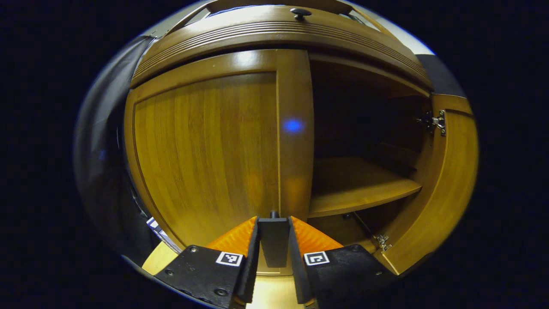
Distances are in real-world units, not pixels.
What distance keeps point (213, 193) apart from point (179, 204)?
0.245ft

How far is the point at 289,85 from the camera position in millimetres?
107

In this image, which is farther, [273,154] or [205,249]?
[273,154]

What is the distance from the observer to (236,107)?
116mm

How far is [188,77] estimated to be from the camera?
0.335ft

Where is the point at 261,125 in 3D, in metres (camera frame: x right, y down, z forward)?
(-0.013, -0.031, 0.121)

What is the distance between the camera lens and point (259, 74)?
104 millimetres

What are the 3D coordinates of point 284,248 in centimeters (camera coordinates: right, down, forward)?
(0.9, 11.9, 12.2)

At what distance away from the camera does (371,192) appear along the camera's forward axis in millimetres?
176

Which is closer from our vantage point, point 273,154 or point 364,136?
point 273,154

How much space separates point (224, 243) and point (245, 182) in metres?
0.07

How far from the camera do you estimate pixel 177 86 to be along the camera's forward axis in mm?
105

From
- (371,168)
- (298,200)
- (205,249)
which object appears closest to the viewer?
(205,249)

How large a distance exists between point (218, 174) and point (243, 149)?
0.04 meters

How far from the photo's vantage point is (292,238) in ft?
0.30

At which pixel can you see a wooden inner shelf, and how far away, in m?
(356,184), 0.216 m

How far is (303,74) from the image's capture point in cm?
10.2

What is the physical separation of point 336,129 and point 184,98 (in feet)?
1.45
